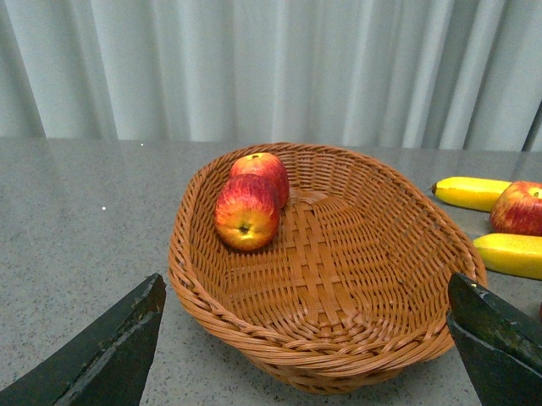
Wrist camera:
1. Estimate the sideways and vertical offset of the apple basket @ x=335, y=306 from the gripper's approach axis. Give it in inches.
1.8 inches to the right, then 5.6 inches down.
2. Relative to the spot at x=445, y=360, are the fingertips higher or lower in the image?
Higher.
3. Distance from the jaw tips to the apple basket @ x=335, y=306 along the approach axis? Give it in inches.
Approximately 4.9 inches.
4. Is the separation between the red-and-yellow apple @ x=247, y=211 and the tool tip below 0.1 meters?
no
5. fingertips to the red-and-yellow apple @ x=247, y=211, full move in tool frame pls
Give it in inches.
1.2 inches to the left, then 3.5 inches down, then 7.6 inches forward.
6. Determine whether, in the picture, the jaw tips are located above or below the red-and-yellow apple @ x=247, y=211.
Below.
